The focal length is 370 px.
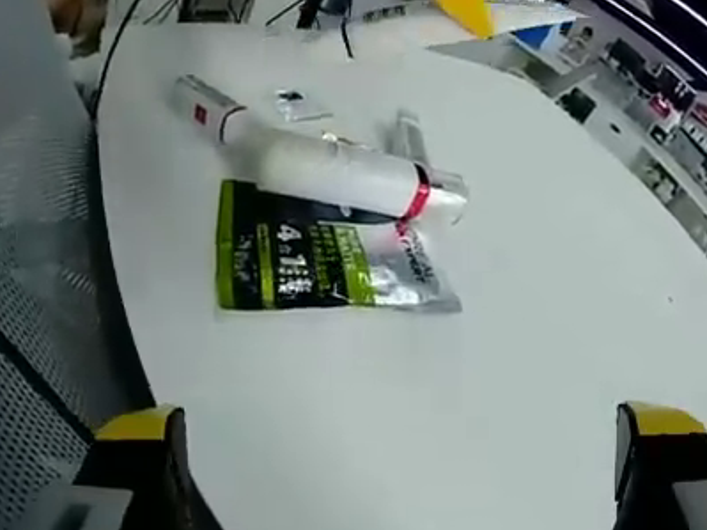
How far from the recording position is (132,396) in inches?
5.87

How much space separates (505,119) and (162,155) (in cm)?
57.4

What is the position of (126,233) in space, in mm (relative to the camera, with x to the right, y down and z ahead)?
(-142, -17, 201)

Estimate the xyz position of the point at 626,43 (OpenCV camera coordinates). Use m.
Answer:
(3.507, -2.923, 3.268)

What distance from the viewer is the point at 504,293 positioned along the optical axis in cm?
28.3

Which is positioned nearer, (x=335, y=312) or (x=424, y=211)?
(x=335, y=312)

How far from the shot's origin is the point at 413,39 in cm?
20.0

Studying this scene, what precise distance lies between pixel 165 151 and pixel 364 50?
16.7cm

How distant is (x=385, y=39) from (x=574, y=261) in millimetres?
308

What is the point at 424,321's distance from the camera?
23.7 centimetres

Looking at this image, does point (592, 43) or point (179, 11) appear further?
point (592, 43)

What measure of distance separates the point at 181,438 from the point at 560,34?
3502 millimetres

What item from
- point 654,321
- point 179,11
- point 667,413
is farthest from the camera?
point 179,11

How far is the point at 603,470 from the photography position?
0.195 m

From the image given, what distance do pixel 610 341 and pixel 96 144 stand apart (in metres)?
0.491

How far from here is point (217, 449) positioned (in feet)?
0.487

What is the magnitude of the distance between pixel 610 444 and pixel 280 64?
1.752 ft

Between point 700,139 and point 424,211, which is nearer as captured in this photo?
point 424,211

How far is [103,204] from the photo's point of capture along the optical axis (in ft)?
0.681

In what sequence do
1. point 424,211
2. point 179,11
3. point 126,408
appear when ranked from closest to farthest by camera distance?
point 126,408 < point 424,211 < point 179,11

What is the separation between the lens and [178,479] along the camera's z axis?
0.079 meters

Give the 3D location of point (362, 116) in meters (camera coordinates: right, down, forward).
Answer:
(0.007, -0.167, 0.396)

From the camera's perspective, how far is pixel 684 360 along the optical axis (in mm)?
322
